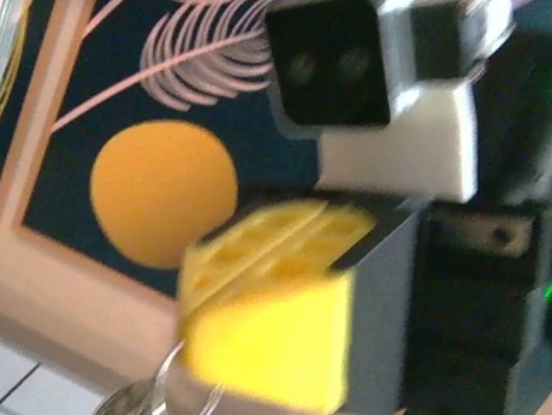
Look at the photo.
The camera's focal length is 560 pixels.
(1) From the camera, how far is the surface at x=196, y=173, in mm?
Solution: 649 mm.
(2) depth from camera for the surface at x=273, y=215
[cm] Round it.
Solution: 17 cm.
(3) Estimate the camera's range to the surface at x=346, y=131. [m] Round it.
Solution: 0.19 m.
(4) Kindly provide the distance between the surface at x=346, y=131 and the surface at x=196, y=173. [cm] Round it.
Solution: 47 cm.
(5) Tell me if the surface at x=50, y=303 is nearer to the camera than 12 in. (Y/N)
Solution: N.
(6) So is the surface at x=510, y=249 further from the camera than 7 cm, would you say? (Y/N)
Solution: Y.
